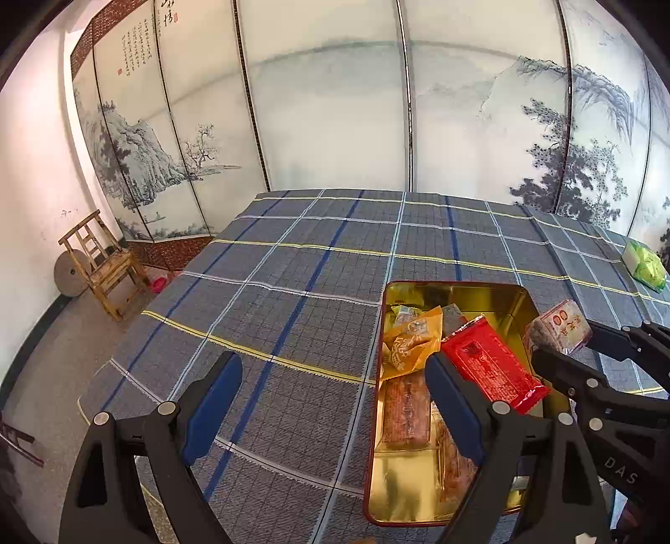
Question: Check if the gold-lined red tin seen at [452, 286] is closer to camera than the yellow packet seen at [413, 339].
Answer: no

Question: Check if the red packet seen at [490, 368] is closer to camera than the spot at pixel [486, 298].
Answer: yes

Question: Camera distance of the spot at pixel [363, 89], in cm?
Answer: 54.5

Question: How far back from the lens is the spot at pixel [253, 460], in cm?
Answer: 18.2

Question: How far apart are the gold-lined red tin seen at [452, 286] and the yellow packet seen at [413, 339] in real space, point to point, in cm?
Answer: 9.1

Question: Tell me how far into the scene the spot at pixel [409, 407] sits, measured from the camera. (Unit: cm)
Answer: 19.2

